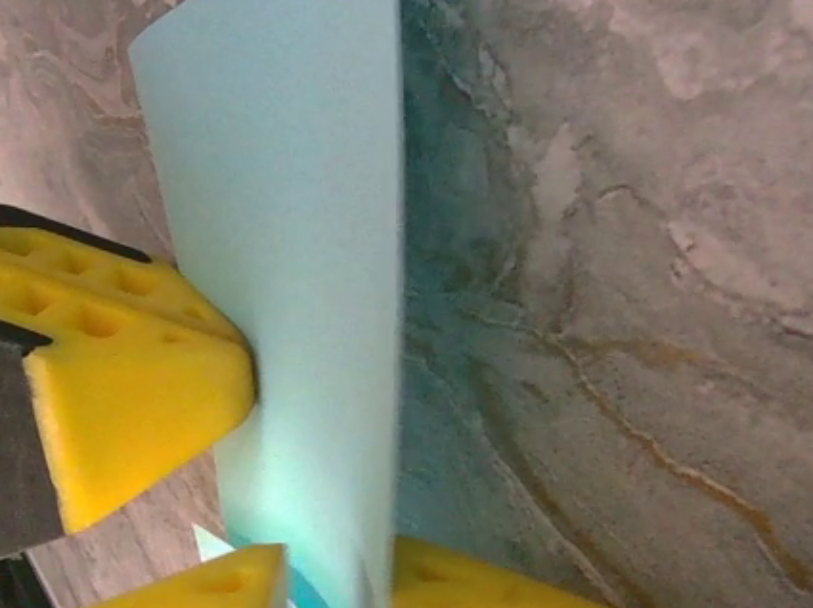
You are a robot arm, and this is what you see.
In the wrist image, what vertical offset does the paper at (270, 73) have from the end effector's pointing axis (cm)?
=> Up 5.3 cm.
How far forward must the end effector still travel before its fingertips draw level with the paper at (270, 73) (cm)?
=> About 4.9 cm.
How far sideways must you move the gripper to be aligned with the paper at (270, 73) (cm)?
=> Left 0.9 cm.
